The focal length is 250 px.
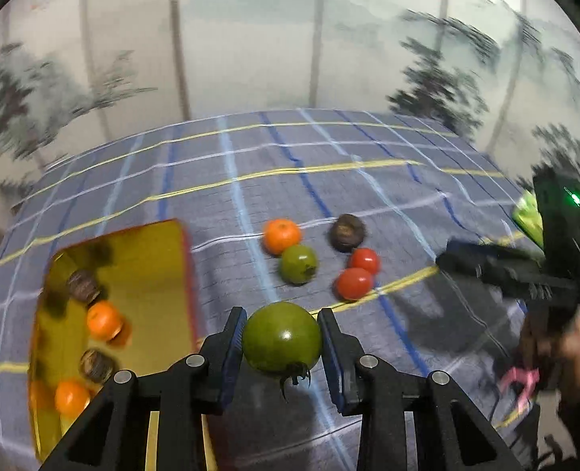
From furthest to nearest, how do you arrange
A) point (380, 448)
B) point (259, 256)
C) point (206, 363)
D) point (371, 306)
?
point (259, 256), point (371, 306), point (206, 363), point (380, 448)

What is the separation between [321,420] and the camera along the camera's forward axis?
0.494 ft

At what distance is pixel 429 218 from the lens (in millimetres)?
319

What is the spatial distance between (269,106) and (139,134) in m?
0.54

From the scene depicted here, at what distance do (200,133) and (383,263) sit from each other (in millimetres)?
449

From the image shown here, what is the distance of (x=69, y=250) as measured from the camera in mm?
192

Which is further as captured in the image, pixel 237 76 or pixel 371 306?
pixel 237 76

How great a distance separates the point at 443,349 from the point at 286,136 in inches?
17.55

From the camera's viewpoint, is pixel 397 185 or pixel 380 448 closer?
pixel 380 448

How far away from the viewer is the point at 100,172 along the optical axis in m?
0.38

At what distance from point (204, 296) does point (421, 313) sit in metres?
0.22

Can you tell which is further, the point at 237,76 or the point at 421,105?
the point at 421,105

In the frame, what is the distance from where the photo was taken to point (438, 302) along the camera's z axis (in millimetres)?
228

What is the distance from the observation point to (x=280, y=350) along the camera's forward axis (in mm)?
87

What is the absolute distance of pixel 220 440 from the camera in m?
0.13

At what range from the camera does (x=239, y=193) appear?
330 millimetres

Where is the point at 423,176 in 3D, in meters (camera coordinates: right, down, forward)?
(0.246, -0.111, 0.396)

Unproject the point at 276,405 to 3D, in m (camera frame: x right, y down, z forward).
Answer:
(-0.009, 0.132, 0.158)

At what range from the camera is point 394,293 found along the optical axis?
0.769ft

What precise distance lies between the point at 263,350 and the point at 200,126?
551 millimetres

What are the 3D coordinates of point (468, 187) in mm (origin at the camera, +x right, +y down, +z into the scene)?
(365, -103, 401)

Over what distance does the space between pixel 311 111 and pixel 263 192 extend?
0.39 meters

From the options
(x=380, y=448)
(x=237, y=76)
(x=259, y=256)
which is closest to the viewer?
(x=380, y=448)
